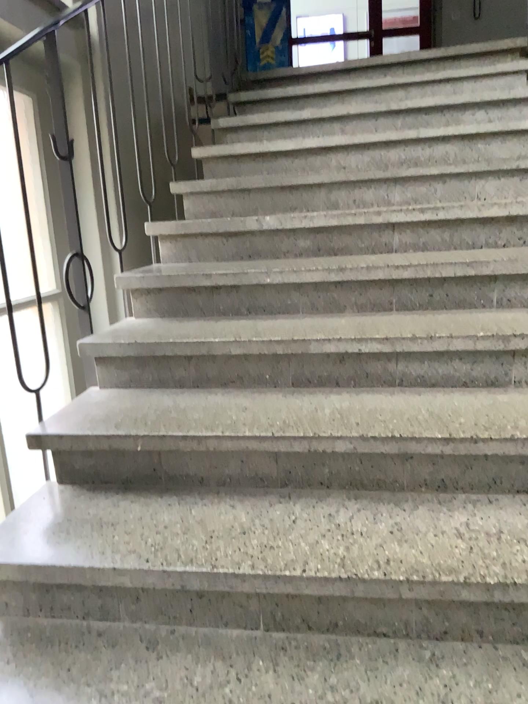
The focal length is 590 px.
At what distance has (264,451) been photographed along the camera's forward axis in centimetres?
143

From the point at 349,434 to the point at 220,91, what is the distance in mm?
2891

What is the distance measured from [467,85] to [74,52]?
197 centimetres

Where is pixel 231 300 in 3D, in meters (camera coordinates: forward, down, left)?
(2.03, -0.15, 0.11)

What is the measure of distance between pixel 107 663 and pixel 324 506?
565 mm

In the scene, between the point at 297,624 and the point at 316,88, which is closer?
the point at 297,624

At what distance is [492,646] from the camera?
3.69 feet

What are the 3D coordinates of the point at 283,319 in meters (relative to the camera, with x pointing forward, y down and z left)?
(1.81, -0.08, -0.06)

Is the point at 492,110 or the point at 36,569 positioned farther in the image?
the point at 492,110

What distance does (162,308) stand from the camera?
2.08 meters

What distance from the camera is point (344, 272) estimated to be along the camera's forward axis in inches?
74.4

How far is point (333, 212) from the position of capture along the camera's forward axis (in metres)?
2.26

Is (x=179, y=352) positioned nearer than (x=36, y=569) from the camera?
No

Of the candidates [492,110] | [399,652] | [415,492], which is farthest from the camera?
[492,110]

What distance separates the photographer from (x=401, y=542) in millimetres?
1211

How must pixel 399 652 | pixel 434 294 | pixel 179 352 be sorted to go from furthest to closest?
pixel 434 294 > pixel 179 352 > pixel 399 652

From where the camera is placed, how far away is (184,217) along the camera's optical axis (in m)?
2.48

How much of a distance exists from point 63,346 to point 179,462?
1.43 metres

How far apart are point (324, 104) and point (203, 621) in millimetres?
2653

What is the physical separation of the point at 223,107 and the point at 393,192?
4.88 feet

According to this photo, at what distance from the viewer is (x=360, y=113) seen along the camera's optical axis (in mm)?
2869

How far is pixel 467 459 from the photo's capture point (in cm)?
135

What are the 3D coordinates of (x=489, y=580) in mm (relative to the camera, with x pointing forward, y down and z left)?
(1094, 441, -424)
